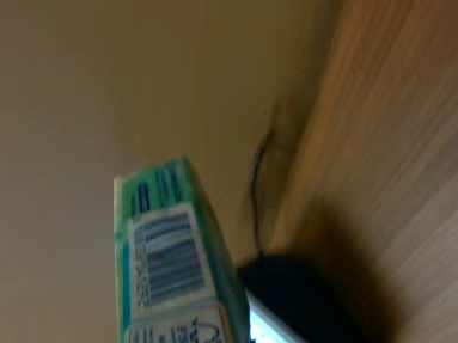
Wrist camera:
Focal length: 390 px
| the barcode located at (168, 263) width (real) | 1.4 centimetres |
| range to the barcode located at (168, 263) | 7.9 centimetres |
